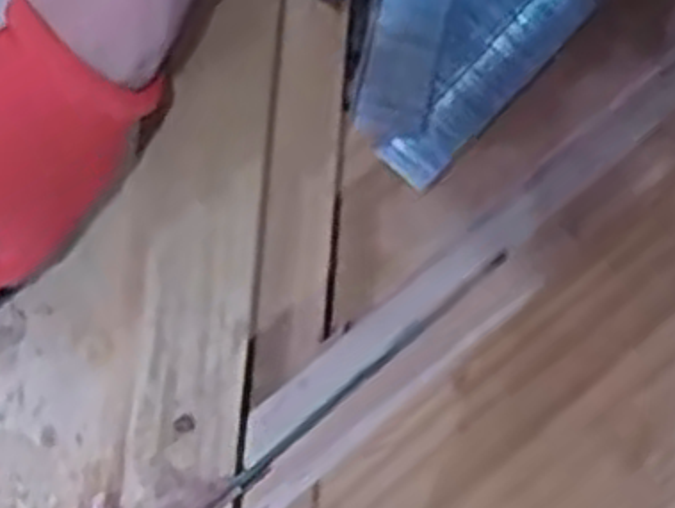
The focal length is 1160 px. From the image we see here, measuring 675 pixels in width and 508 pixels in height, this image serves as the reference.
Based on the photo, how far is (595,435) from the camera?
18.73 inches

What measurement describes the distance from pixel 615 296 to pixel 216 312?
0.547 feet

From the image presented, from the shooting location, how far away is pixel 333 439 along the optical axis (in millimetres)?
430

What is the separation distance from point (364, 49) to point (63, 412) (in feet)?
0.63

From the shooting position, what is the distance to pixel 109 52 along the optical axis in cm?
40.6

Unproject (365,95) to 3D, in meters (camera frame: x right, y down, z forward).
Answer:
(0.012, -0.067, 0.486)

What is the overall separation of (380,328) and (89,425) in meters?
0.12

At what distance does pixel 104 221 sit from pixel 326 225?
8.8cm

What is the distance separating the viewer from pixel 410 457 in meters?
0.47

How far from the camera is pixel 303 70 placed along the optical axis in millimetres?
459

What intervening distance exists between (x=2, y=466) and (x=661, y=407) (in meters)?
0.26

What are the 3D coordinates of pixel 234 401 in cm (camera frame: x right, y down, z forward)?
(-3.8, 5.4, 43.2)

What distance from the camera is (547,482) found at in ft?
1.55

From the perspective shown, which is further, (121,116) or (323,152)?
(323,152)

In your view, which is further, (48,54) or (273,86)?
(273,86)

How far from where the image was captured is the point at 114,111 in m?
0.41

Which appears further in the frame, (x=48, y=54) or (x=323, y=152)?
(x=323, y=152)

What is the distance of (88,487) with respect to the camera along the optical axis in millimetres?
442

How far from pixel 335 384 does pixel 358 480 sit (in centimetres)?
5.4

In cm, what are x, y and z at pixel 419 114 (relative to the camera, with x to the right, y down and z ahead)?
(3.4, -5.9, 49.0)

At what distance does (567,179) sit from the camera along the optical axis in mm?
448
